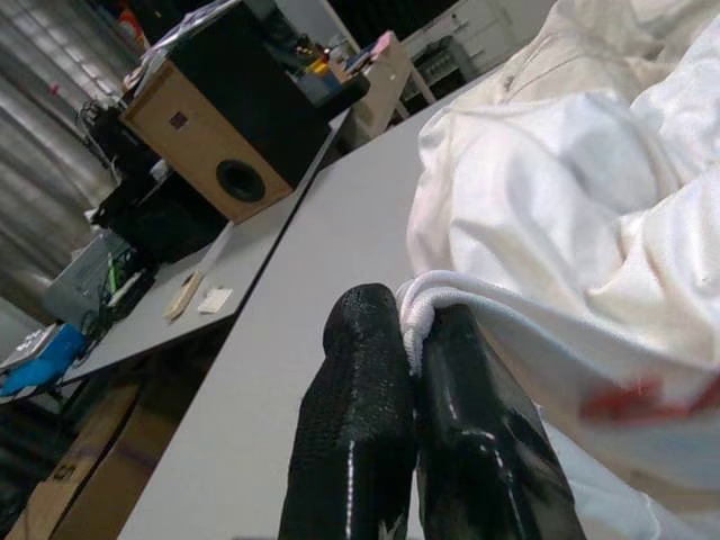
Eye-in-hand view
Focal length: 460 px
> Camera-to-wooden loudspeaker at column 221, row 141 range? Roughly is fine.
~939 mm.
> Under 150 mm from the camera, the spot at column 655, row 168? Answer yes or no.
No.
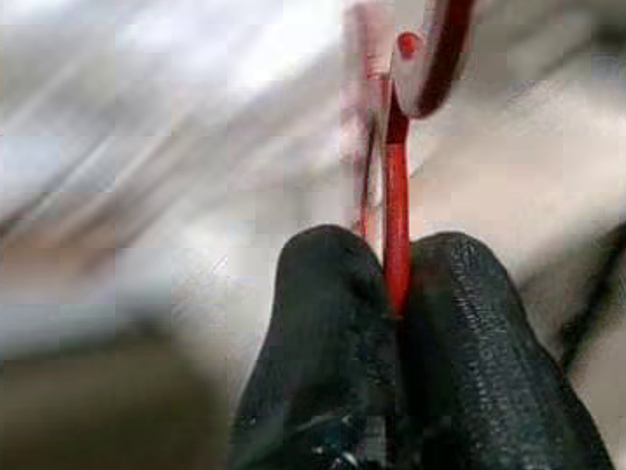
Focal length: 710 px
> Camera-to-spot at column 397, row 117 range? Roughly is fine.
~96 mm.
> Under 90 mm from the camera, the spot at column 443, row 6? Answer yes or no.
Yes.
